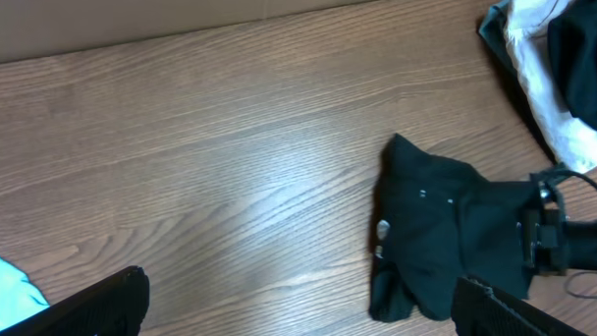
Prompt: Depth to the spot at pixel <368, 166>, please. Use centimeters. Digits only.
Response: 46.9

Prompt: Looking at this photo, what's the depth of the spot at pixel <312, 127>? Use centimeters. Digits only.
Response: 46.8

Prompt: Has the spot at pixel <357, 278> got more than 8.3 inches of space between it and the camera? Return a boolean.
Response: True

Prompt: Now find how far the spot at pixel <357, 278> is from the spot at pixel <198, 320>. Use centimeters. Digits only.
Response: 21.3

